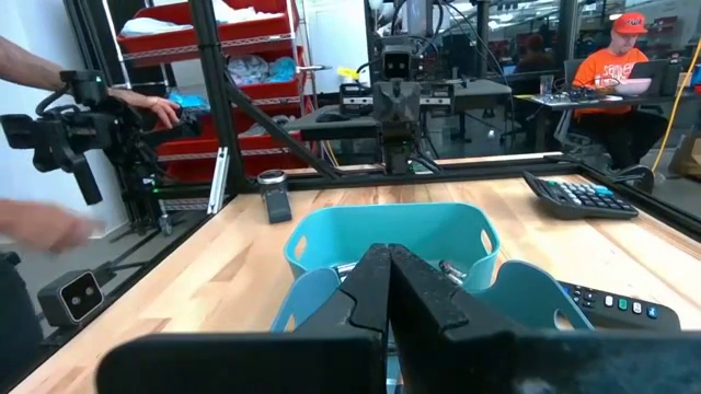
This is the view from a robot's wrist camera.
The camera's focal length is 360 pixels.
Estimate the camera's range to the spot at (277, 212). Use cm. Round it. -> 62
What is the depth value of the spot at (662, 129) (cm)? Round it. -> 259
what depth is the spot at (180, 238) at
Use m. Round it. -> 0.59
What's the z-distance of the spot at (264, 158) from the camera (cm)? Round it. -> 222
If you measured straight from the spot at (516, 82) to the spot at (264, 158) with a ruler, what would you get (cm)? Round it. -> 221
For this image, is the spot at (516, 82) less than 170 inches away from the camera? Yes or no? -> Yes.
